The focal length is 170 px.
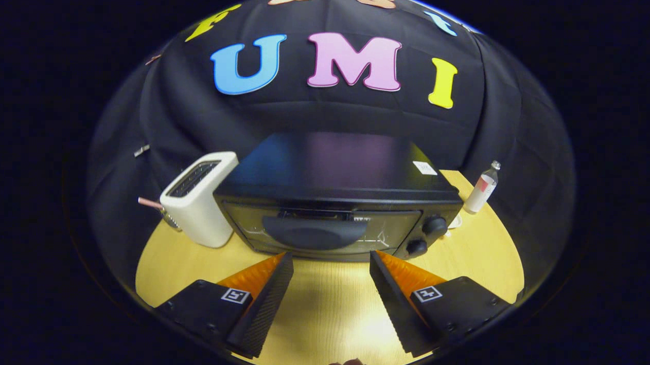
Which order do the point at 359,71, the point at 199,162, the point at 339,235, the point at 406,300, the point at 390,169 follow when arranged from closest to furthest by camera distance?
the point at 406,300 → the point at 339,235 → the point at 390,169 → the point at 199,162 → the point at 359,71

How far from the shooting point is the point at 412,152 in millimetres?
276

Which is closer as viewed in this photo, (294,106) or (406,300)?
(406,300)

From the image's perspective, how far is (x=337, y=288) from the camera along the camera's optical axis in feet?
0.769

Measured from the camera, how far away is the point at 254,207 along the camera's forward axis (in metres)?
0.185

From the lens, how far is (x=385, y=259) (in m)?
0.121

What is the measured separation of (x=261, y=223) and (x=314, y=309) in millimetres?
186

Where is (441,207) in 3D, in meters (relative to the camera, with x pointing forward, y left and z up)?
(0.166, -0.140, -0.034)

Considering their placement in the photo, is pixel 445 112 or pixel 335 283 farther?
pixel 445 112

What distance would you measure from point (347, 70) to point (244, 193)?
656 millimetres

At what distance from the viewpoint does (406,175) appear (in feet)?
0.689

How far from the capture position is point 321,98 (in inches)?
23.54

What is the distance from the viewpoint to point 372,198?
0.172 metres

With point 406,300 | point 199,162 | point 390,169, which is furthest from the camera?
point 199,162

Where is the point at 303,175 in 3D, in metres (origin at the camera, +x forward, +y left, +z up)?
(0.211, 0.027, 0.010)

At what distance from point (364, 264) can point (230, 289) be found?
26.6 cm

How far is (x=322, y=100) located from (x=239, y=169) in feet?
1.734

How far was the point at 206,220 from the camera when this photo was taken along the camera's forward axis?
0.827 ft

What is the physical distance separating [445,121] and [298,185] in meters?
0.897

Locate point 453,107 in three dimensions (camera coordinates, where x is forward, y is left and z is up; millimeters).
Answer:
(608, -675, 472)

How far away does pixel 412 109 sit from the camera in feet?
2.076

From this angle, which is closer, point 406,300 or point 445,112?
point 406,300

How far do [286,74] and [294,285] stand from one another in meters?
0.758
